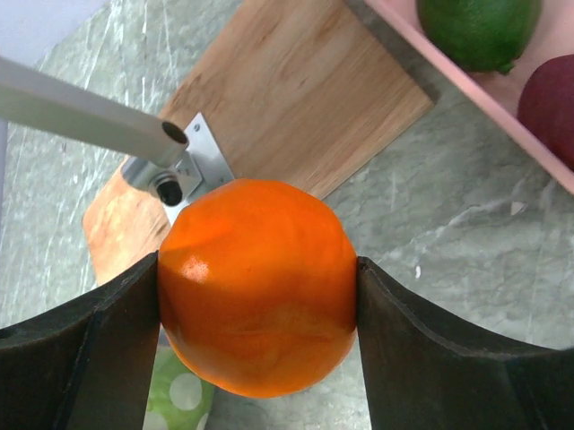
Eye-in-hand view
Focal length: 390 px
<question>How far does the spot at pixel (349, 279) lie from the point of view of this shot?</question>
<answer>about 13.0 centimeters</answer>
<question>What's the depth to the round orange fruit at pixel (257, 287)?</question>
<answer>about 11.5 centimeters</answer>
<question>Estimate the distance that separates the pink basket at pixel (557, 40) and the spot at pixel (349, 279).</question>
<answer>about 21.7 centimeters</answer>
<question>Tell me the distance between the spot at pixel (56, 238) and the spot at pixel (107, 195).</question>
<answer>about 18.3 centimeters</answer>
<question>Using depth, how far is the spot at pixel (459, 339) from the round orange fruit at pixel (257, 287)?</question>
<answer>about 6.0 centimeters</answer>
